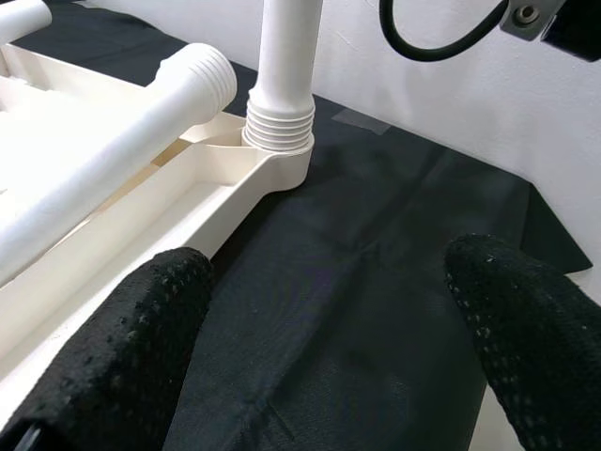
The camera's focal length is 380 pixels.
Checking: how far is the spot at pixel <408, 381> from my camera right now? 20.3 cm
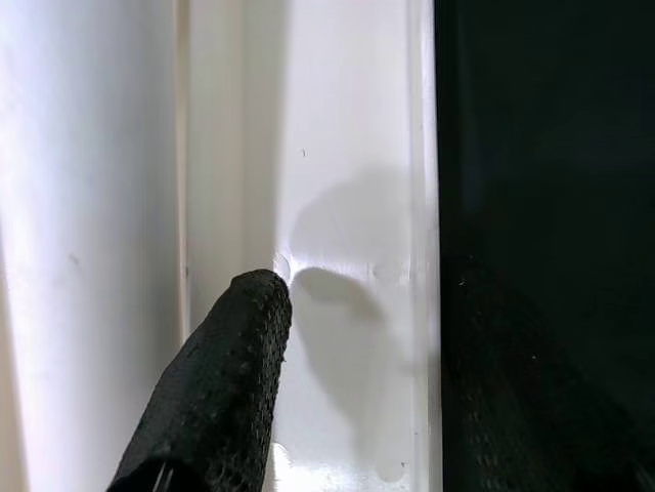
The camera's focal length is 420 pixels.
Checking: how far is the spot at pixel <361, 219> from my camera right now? 12.8 cm
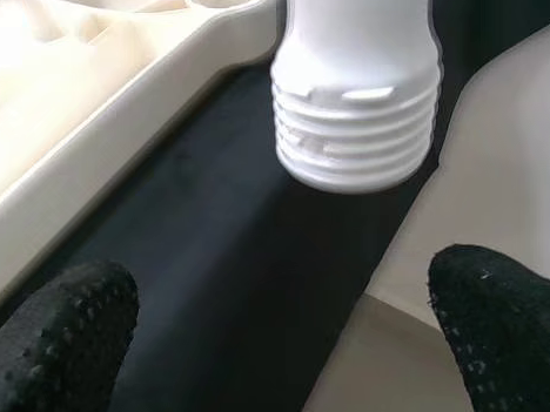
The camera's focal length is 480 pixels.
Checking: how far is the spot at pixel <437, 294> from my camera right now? 9.8 cm
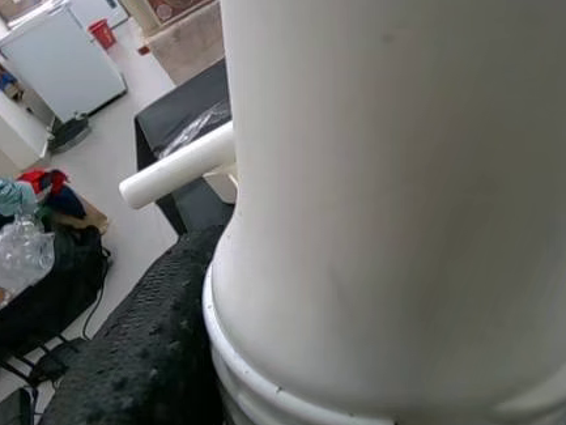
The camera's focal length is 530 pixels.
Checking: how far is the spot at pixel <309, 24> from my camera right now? 5.2 cm
